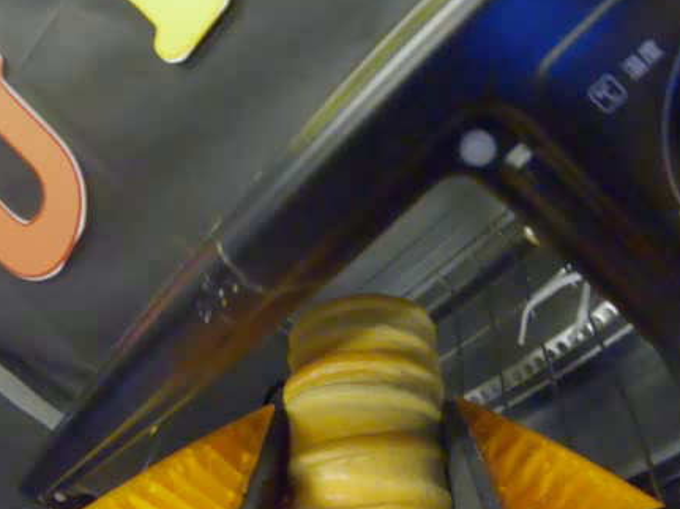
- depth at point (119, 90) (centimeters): 51.0
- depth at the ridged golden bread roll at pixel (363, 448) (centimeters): 12.1
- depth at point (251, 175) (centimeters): 51.6
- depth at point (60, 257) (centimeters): 62.3
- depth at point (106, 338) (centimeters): 66.7
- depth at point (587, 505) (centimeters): 8.6
